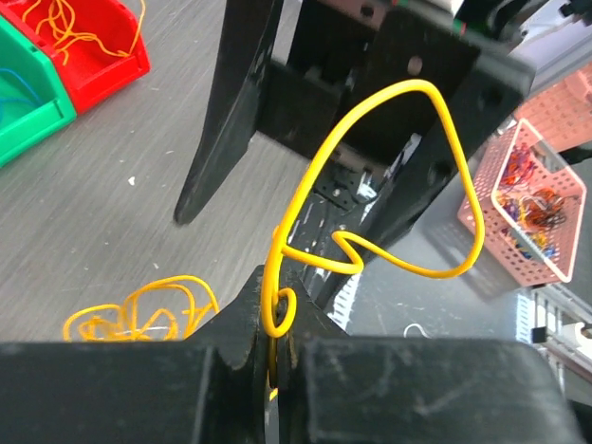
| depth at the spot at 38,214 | 41.0 cm |
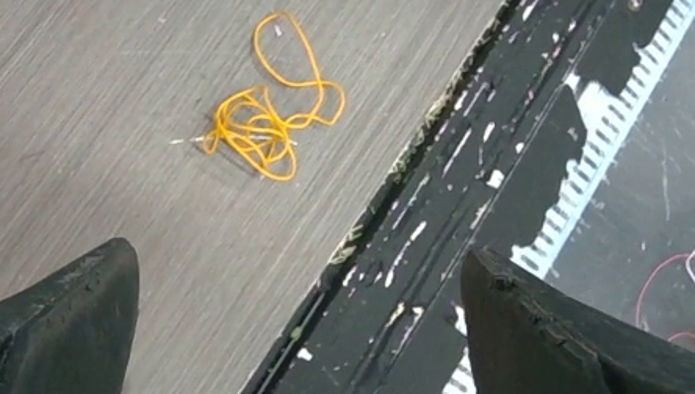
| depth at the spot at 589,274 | 50.5 cm |
